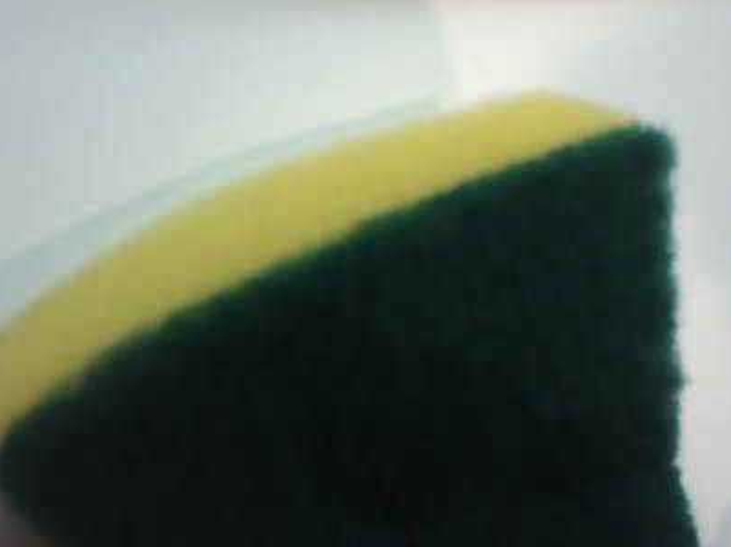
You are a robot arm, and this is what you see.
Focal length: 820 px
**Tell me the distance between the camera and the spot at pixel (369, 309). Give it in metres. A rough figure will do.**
Approximately 0.09 m.

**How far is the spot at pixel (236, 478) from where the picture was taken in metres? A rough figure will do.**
Approximately 0.09 m.

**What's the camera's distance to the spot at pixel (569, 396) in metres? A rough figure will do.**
Approximately 0.10 m.

